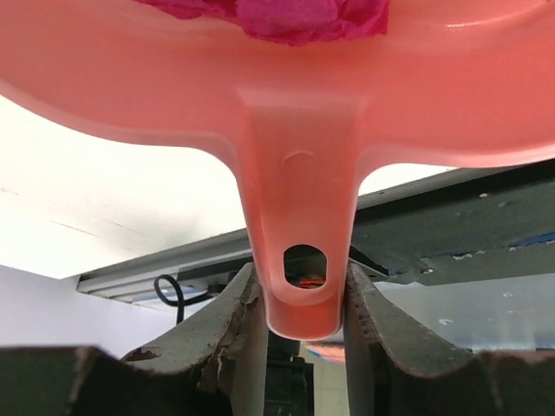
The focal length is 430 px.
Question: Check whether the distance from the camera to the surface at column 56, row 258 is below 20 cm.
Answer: No.

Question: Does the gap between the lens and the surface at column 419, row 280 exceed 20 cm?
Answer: Yes.

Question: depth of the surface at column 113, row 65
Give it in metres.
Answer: 0.090

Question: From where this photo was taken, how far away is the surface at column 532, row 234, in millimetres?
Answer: 223

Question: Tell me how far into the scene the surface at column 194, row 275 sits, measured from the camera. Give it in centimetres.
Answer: 38.8

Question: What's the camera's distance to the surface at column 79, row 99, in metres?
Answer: 0.086

